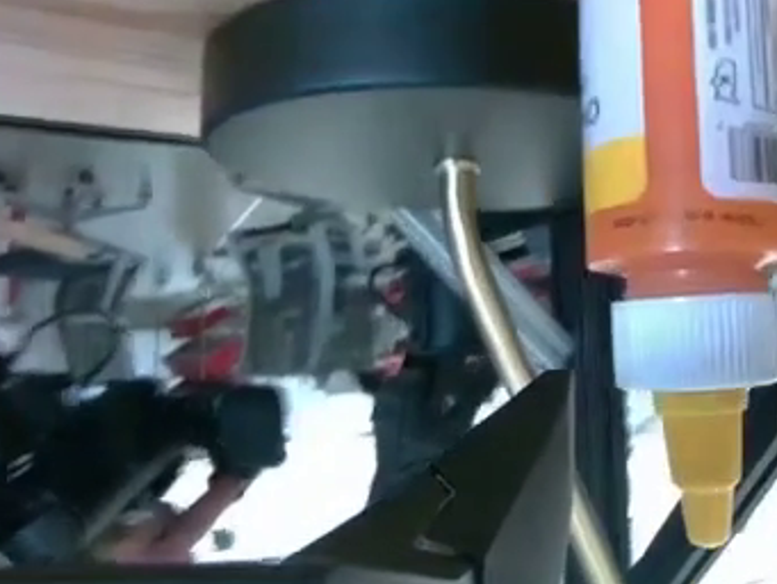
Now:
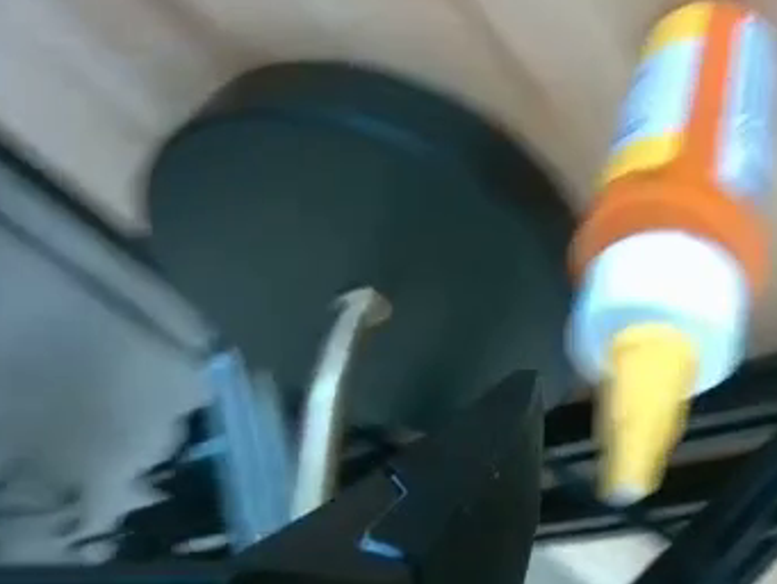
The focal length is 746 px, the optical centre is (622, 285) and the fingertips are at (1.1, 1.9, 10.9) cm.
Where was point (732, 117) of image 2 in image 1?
[700, 65]
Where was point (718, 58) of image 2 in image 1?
out of view
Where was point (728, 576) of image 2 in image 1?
out of view
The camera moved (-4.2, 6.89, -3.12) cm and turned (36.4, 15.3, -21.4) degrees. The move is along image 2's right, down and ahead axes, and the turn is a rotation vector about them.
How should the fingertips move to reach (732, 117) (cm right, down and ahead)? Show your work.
Same point in image 1: (700, 65)
Lens distortion: small
Corrected for the turn = (700, 65) rotated by (-36.4, -15.3, 21.4) degrees = (481, 554)
Disparity in y = 554 − 117 = 437 px
Pixels from centre = 554 − 285 = 269 px
Depth = (focal length × move down − pixels from centre × move ahead) ÷ disparity = (746 × 6.89 − 269 × (-3.12)) ÷ 437 = (5139.94 − (-839.28)) ÷ 437 = 5979.22 ÷ 437 = 13.7 cm
Right of the camera = (x − centre x) × depth ÷ focal length = (732 − 622) × 13.7 ÷ 746 = 2.0 cm
Down from the camera = (y − centre y) × depth ÷ focal length = (117 − 285) × 13.7 ÷ 746 = -3.1 cm
From the fingertips = (right, down, depth) − fingertips = (2.0, -3.1, 13.7) − (1.1, 1.9, 10.9) = (0.9, -5.0, 2.8) cm
Is that point where the fingertips would close? no
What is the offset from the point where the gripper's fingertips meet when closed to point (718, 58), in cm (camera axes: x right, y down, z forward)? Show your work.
Same point in image 1: out of view, so can't triangulate
Estimated depth ≈ 15.8 cm
Right of the camera = (x − centre x) × depth ÷ focal length = (718 − 622) × 15.8 ÷ 746 = 2.0 cm
Down from the camera = (y − centre y) × depth ÷ focal length = (58 − 285) × 15.8 ÷ 746 = -4.8 cm
From the fingertips = (right, down, depth) − fingertips = (2.0, -4.8, 15.8) − (1.1, 1.9, 10.9) = (0.9, -6.7, 4.9) cm
Is that point where the fingertips would close? no
